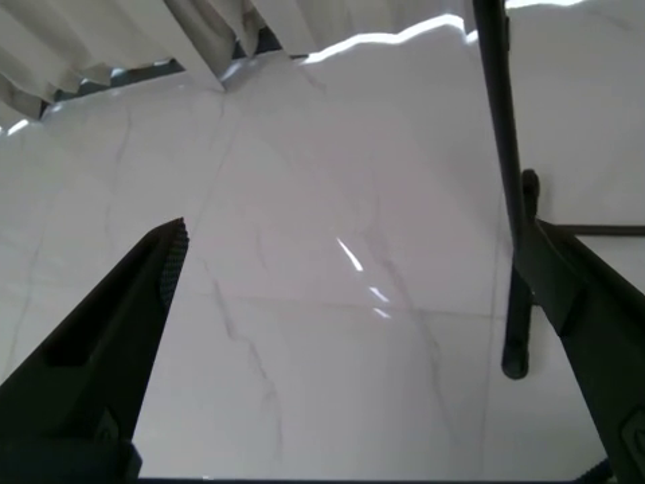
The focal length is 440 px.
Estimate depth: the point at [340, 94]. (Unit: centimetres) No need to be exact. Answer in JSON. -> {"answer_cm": 125}
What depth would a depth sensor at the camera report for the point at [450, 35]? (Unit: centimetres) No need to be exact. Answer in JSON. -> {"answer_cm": 119}
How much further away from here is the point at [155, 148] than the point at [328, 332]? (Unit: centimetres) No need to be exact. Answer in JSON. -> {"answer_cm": 57}
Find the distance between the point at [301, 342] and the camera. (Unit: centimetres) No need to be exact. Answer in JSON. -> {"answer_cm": 92}
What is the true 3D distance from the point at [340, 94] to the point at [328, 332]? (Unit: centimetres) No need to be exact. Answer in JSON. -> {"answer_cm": 70}
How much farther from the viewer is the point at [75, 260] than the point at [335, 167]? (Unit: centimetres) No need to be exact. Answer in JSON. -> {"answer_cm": 23}
